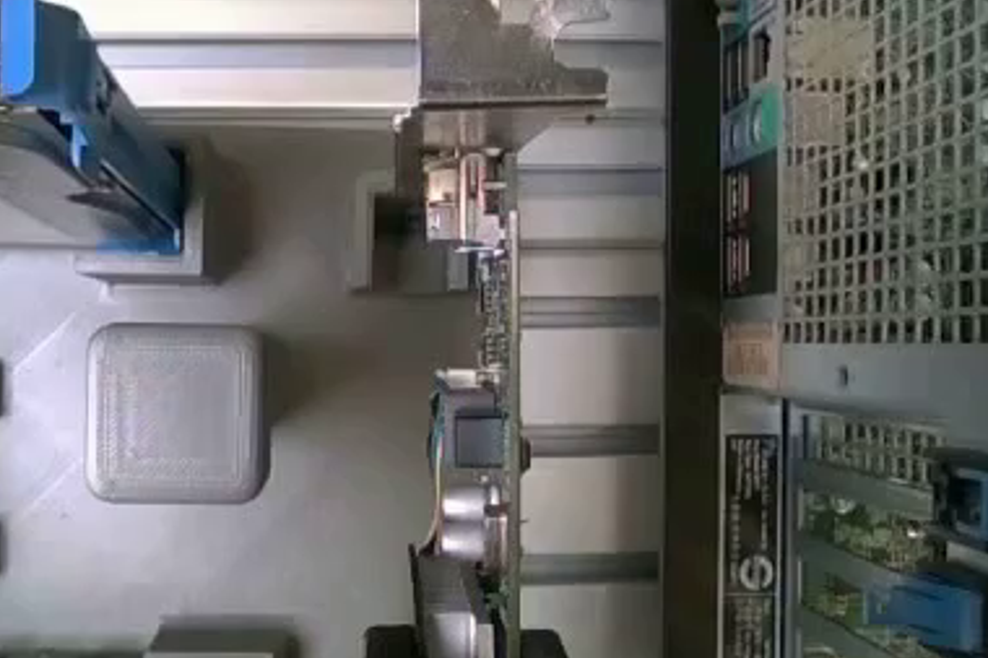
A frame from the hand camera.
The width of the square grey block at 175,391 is 28 millimeters.
